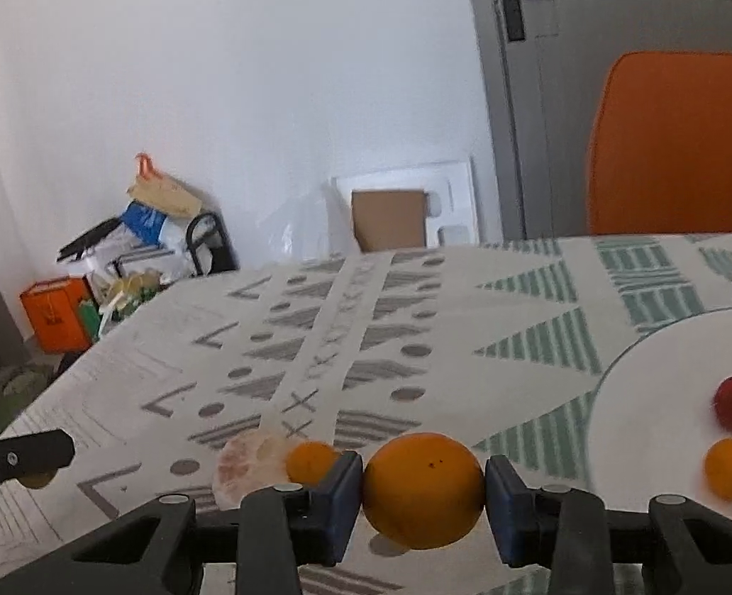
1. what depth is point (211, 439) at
roughly 294 millimeters
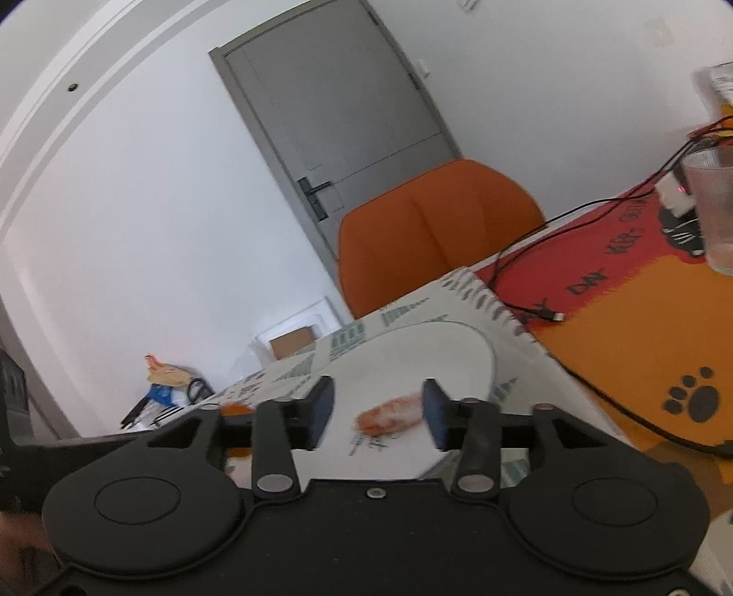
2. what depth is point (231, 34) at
roughly 1289 millimeters
